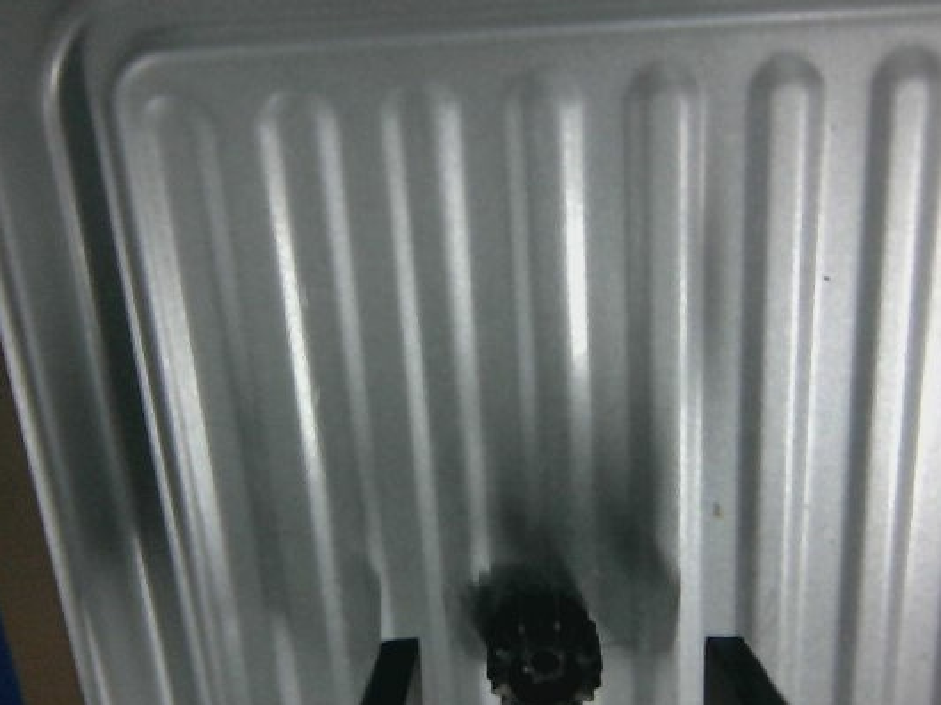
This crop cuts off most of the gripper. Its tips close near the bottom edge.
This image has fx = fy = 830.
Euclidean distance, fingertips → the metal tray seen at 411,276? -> The fingertips are 8.3 cm from the metal tray seen at 411,276.
